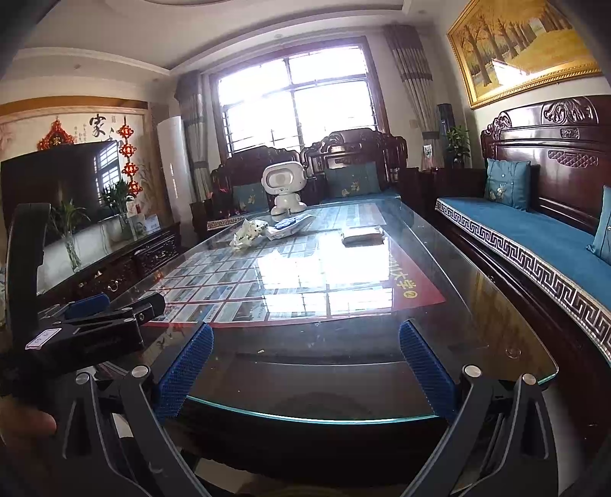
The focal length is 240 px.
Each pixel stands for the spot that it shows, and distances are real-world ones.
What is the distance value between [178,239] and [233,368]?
2060mm

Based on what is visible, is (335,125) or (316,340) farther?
(335,125)

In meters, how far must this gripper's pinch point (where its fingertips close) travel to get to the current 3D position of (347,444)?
0.14

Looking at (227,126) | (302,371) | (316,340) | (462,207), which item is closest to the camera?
(302,371)

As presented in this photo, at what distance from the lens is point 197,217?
2172 millimetres

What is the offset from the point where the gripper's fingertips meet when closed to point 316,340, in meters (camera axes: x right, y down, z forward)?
(0.016, 0.079, 0.180)

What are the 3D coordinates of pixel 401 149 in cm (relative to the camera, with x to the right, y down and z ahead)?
(98.5, -108.3, 205.3)

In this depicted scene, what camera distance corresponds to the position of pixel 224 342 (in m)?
0.33

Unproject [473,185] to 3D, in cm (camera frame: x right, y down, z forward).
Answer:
(129.3, -54.6, 139.0)

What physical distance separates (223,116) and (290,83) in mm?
913

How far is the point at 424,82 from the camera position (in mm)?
1709

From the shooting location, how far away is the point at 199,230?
7.236 ft

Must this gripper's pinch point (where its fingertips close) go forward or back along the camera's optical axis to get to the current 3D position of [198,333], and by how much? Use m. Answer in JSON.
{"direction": "back", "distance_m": 0.032}

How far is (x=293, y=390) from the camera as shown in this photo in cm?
23.3

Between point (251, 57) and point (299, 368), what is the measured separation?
3210 mm

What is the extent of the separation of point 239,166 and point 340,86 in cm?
149.7

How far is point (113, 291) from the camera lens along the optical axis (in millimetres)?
1160

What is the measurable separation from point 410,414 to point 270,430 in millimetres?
138

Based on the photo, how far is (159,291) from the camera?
1.825 ft

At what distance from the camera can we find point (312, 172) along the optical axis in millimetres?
2383

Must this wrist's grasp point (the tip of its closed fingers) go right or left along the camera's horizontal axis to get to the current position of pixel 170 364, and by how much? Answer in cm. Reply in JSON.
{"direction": "left", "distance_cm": 5.3}

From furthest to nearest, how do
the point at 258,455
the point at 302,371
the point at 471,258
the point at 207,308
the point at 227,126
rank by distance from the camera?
the point at 227,126 > the point at 471,258 > the point at 207,308 > the point at 302,371 > the point at 258,455

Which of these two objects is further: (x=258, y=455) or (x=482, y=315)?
(x=482, y=315)

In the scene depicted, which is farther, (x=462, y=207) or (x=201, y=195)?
(x=201, y=195)

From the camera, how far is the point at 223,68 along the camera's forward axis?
84.40 inches

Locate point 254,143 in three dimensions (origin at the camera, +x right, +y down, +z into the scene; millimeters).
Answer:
(-599, -1350, 2537)

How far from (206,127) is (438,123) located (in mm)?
2656
